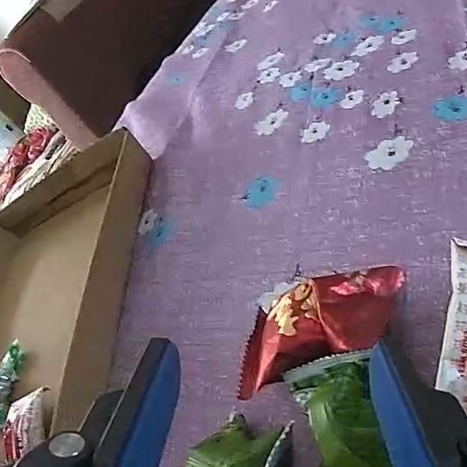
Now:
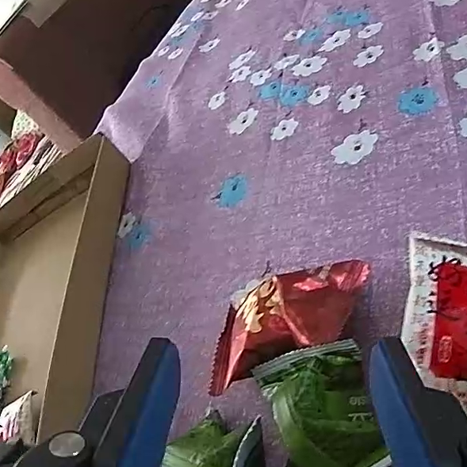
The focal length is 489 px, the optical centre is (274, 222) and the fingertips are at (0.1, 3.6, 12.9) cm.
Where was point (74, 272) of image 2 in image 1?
[94, 267]
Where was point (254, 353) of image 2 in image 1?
[286, 357]
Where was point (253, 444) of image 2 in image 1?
[283, 450]
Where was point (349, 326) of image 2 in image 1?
[386, 332]
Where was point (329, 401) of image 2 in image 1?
[365, 408]
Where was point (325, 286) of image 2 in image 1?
[361, 291]
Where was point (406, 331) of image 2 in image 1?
[448, 339]
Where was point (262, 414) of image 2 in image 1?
[294, 420]
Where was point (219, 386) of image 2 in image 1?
[248, 390]
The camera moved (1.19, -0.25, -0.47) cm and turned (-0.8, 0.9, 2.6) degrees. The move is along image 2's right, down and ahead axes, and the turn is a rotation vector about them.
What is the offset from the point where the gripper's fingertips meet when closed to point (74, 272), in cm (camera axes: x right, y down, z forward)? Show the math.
Same point in image 1: (94, 267)
Lens distortion: too large to triangulate
Estimated depth ≈ 29.2 cm
Right of the camera ≈ -12.7 cm
Down from the camera ≈ 3.2 cm
From the fingertips = (right, down, depth) - fingertips = (-12.7, 3.2, 29.2) - (0.1, 3.6, 12.9) = (-12.8, -0.4, 16.3) cm
Would closing now pinch that exact spot? no
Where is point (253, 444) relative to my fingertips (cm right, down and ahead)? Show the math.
Same point in image 1: (283, 450)
Lens distortion: too large to triangulate
Estimated depth ≈ 16.1 cm
Right of the camera ≈ -0.8 cm
Down from the camera ≈ 7.9 cm
From the fingertips = (right, down, depth) - fingertips = (-0.8, 7.9, 16.1) - (0.1, 3.6, 12.9) = (-0.9, 4.3, 3.2) cm
Would closing now pinch that exact spot? no
